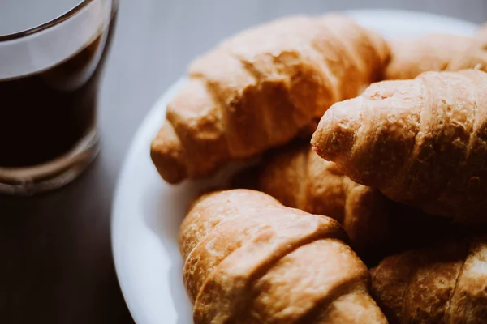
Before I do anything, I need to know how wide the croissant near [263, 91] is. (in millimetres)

54 mm

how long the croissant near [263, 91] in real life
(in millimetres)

115 mm

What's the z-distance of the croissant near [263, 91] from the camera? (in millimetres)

429 mm

